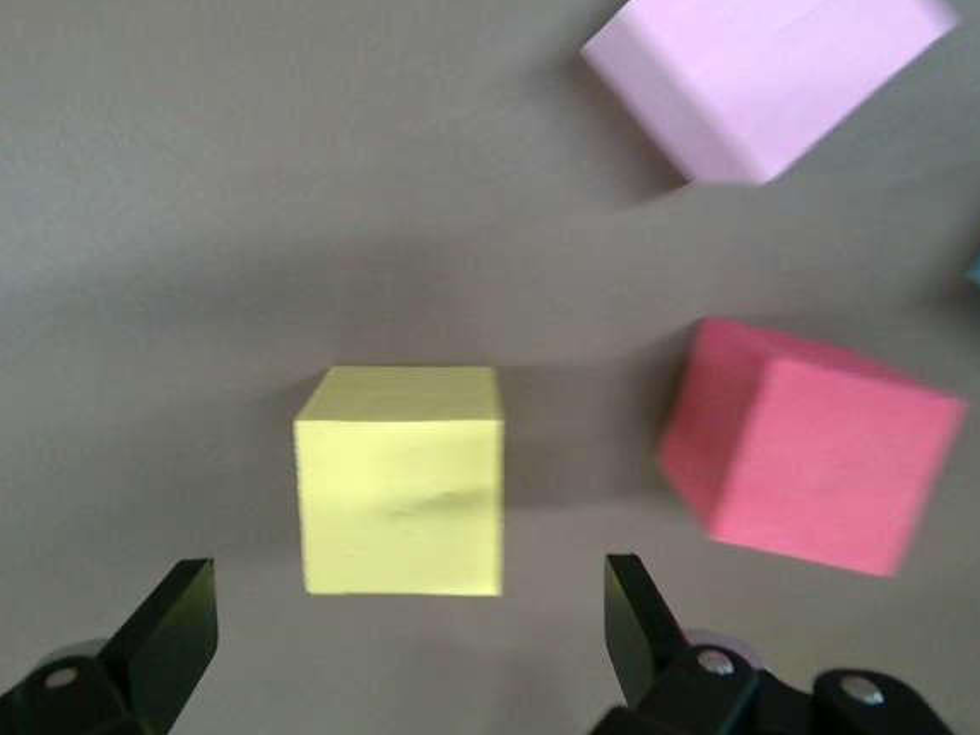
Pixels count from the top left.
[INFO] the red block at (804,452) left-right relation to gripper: right
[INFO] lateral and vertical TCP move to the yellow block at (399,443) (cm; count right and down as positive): (-0.5, -2.0)
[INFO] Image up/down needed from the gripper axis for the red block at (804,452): up
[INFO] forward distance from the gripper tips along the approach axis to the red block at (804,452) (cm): 3.9
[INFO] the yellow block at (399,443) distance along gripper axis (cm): 3.9
